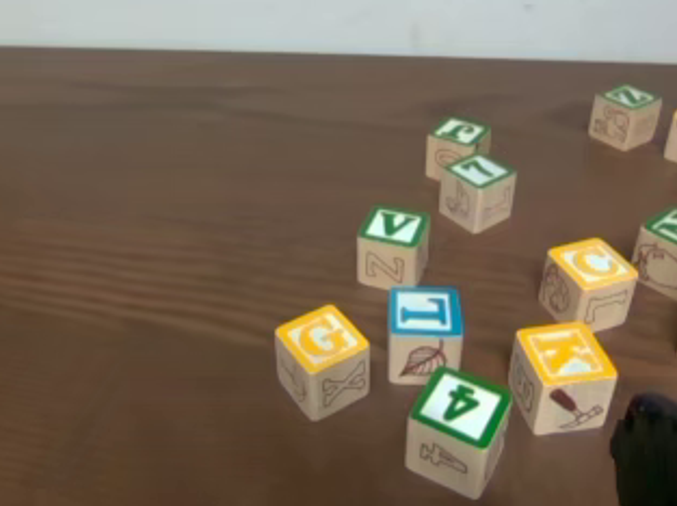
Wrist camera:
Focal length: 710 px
To grasp the yellow block at <321, 336>, the gripper must open about 3 cm.
As the crow flies, the blue-faced cube at <427, 312> to the yellow block at <321, 336> is 5 cm.
